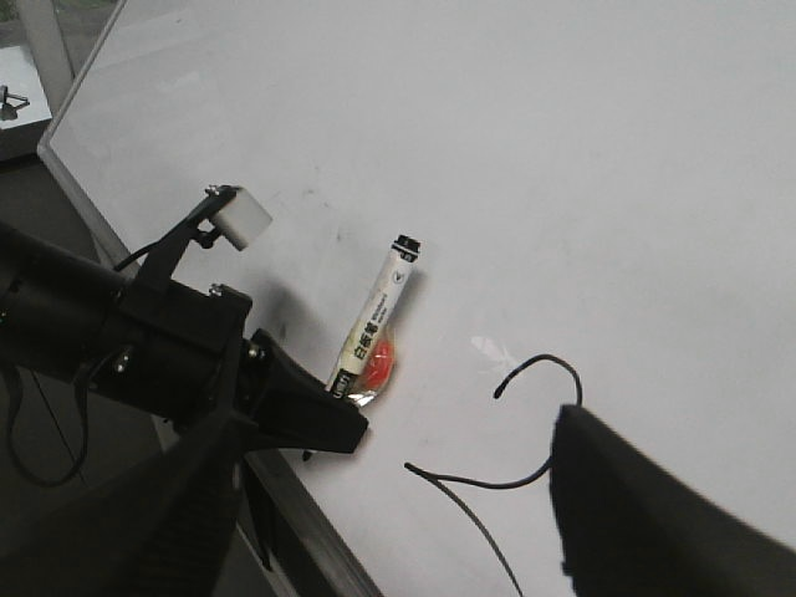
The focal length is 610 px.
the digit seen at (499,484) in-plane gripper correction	right by 2 in, then down by 5 in
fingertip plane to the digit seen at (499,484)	5 in
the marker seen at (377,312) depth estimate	13 in
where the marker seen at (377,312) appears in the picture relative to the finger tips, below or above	above
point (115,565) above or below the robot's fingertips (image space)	below
